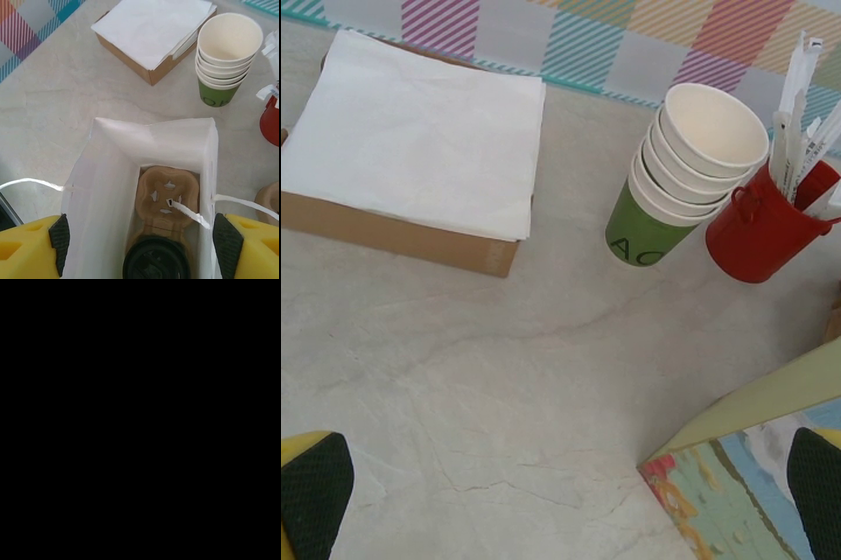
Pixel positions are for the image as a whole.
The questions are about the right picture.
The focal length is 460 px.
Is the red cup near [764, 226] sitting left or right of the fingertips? right
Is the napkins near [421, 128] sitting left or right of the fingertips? left
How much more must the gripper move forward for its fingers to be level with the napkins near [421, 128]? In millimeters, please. 358 millimeters
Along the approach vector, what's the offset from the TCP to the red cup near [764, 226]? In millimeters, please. 353 millimeters
